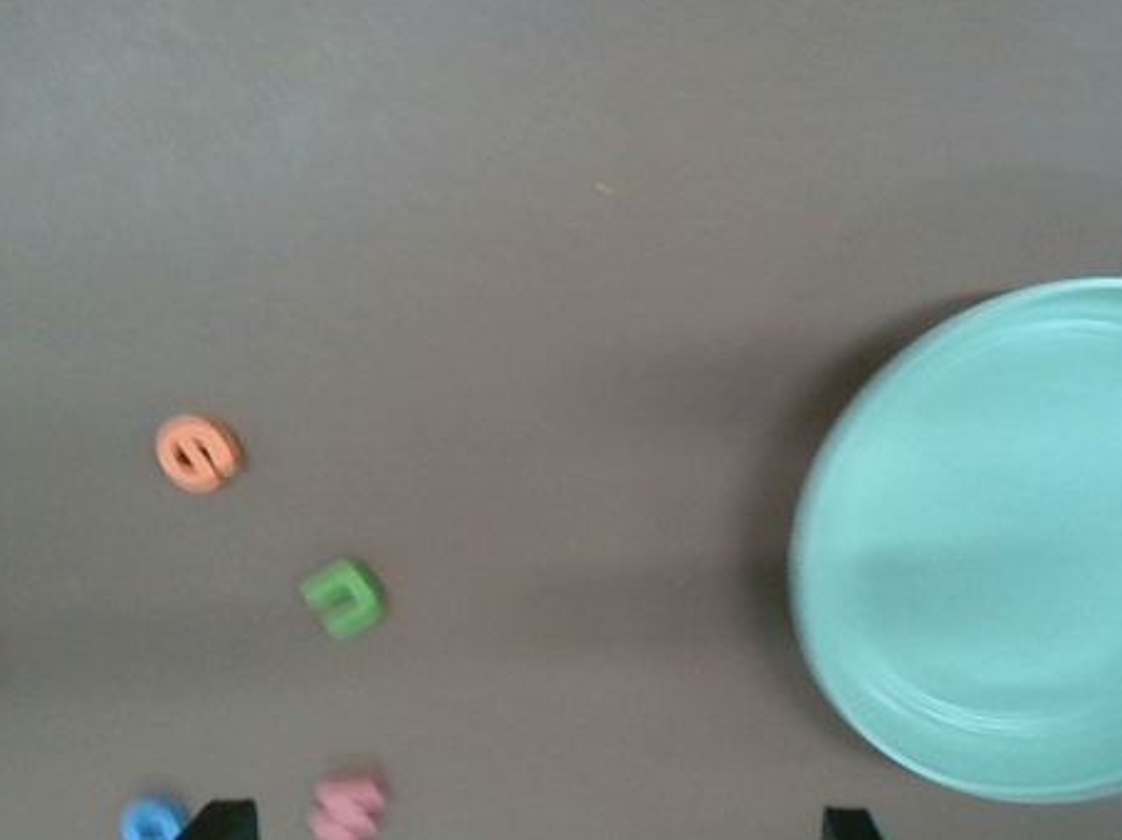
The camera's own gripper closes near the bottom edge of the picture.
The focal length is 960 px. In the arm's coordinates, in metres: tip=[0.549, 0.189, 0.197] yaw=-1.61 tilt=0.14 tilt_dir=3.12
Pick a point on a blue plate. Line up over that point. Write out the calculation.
Blue plate: at (1076, 532)
Going straight down, the gripper lands at: (575, 504)
Offset right in the picture ≈ 0.189 m
Offset up in the picture ≈ -0.012 m
Picture right, in the arm's axes = (cos(yaw), sin(yaw)) = (cos(-1.61), sin(-1.61)) = (-0.039, -0.999)
Picture up, in the arm's axes = (-sin(yaw), cos(yaw)) = (0.999, -0.039)
Move = offset right · picture right + offset up · picture up = 0.189 · (-0.039, -0.999) + (-0.012) · (0.999, -0.039) = (-0.019, -0.188) m
Target = tip + move = (0.549, 0.189) + (-0.019, -0.188) = (0.530, 0.001) m
Distance to move = √((-0.019)² + (-0.188)²) = 0.189 m
Lined up to begin with (within 0.02 m)? 0.189 ≥ 0.02, so no
